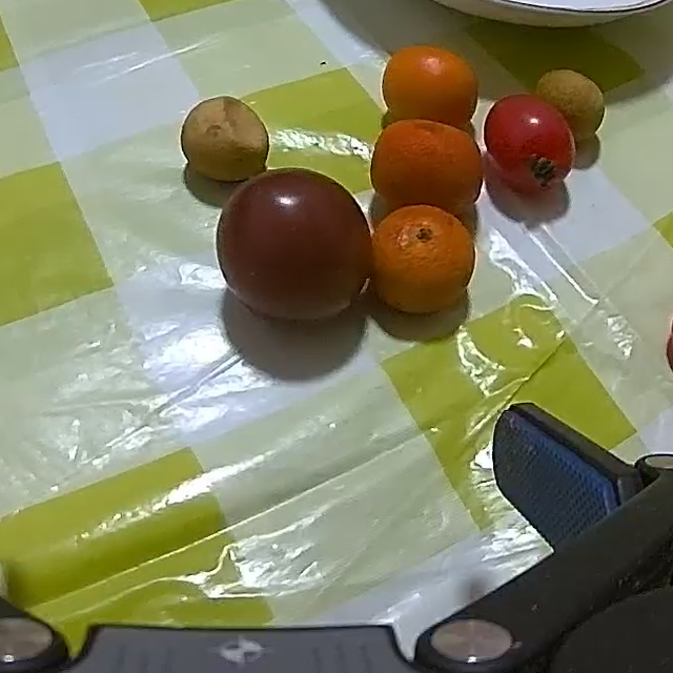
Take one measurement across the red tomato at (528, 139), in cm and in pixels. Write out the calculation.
Physical span ≈ 3.4 cm
Edge pixels: (528, 95), (528, 199)
Apparent span = 199 - 95 = 104 px
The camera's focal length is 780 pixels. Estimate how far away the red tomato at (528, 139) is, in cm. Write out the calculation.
Distance = focal length · physical span / apparent span = 780 · 3.4 / 104 = 25.5 cm
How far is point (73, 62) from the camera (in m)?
0.293
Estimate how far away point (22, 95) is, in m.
0.282
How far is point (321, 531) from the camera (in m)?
0.182
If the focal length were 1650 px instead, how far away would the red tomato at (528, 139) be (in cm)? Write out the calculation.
Distance = focal length · physical span / apparent span = 1650 · 3.4 / 104 = 53.9 cm
